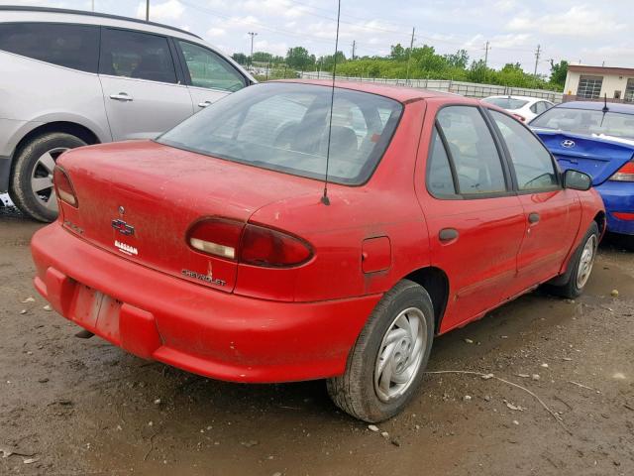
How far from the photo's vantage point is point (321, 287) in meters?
2.40

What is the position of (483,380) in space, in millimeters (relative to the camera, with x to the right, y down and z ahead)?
(934, 795, 3479)

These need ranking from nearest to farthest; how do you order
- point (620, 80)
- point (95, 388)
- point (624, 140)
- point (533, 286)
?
point (95, 388)
point (533, 286)
point (624, 140)
point (620, 80)

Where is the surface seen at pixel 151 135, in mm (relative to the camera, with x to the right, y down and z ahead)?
(-1706, -1054, 6391)

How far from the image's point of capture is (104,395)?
117 inches

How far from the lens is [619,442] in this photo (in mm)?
2971

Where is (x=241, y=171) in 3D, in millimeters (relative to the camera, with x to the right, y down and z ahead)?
(-333, -294, 2734)

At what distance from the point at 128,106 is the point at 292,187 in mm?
4144

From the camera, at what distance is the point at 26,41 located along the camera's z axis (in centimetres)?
557

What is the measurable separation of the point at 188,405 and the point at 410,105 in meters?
1.83

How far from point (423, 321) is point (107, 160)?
1664mm

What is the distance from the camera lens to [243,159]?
2.93m

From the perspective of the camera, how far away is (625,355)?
404cm

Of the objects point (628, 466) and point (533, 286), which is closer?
point (628, 466)

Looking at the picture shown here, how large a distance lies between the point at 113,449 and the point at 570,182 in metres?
3.29

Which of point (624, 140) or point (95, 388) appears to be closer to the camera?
point (95, 388)

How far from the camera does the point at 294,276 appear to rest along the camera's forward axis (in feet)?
7.66

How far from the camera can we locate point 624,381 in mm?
3652

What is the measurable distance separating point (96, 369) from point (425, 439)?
1.70 metres

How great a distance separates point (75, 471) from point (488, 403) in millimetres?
2003

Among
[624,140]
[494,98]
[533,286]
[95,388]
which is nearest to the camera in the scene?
[95,388]

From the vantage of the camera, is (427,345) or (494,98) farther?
(494,98)

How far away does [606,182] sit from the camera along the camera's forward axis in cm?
619
